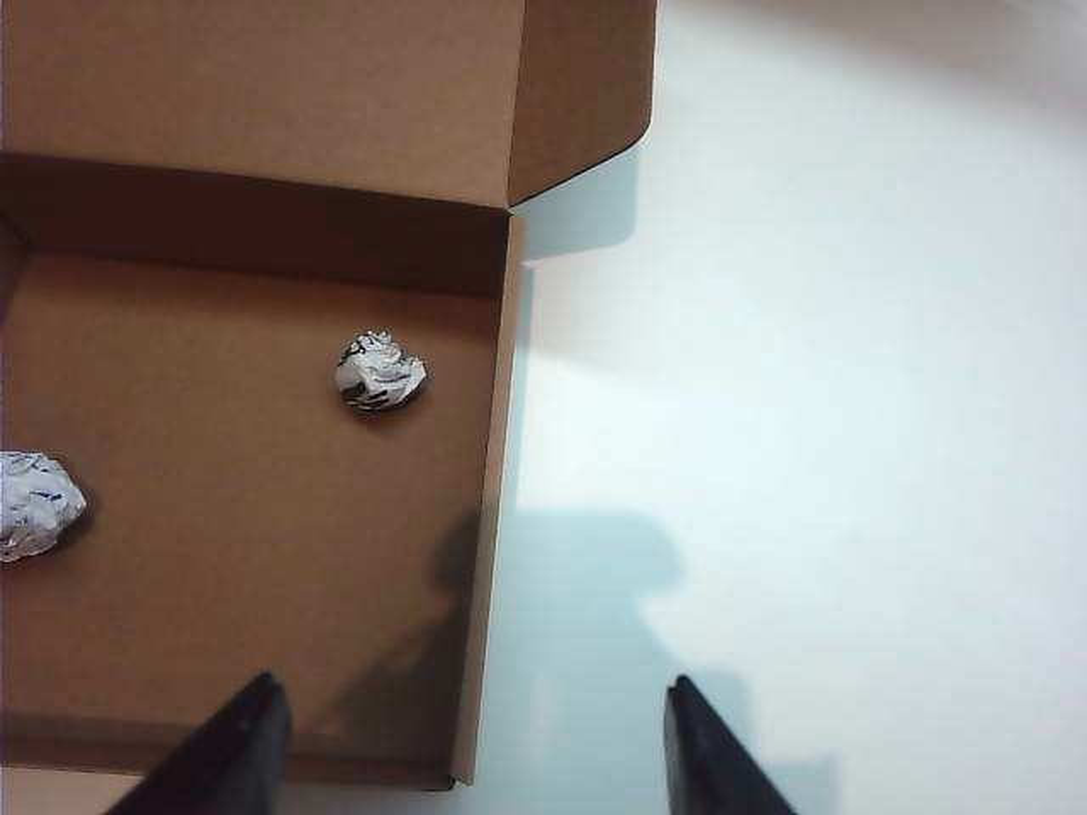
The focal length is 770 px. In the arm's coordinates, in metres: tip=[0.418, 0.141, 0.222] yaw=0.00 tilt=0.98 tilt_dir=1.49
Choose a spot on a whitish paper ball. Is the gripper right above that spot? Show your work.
Whitish paper ball: pixel (43, 501)
Where the gripper would land: (466, 732)
Error right in the image ≈ -0.146 m
Error up in the image ≈ 0.069 m
Image right, in the arm's axes = (cos(yaw), sin(yaw)) = (cos(0.00), sin(0.00)) = (1.000, 0.000)
Image up, in the arm's axes = (-sin(yaw), cos(yaw)) = (0.000, 1.000)
Move = error right * image right + error up * image up = -0.146 * (1.000, 0.000) + 0.069 * (0.000, 1.000) = (-0.146, 0.069) m
New position = tip + move = (0.418, 0.141) + (-0.146, 0.069) = (0.272, 0.210) m
Distance to move = sqrt((-0.146)^2 + 0.069^2) = 0.161 m
Lined up (within 0.02 m)? 0.161 >= 0.02, so no
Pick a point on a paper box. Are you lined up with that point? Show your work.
Paper box: pixel (247, 182)
Where the gripper would land: (466, 732)
Error right in the image ≈ -0.090 m
Error up in the image ≈ 0.176 m
Image right, in the arm's axes = (cos(yaw), sin(yaw)) = (cos(0.00), sin(0.00)) = (1.000, 0.000)
Image up, in the arm's axes = (-sin(yaw), cos(yaw)) = (0.000, 1.000)
Move = error right * image right + error up * image up = -0.090 * (1.000, 0.000) + 0.176 * (0.000, 1.000) = (-0.090, 0.176) m
New position = tip + move = (0.418, 0.141) + (-0.090, 0.176) = (0.328, 0.317) m
Distance to move = sqrt((-0.090)^2 + 0.176^2) = 0.198 m
Lined up (within 0.02 m)? 0.198 >= 0.02, so no
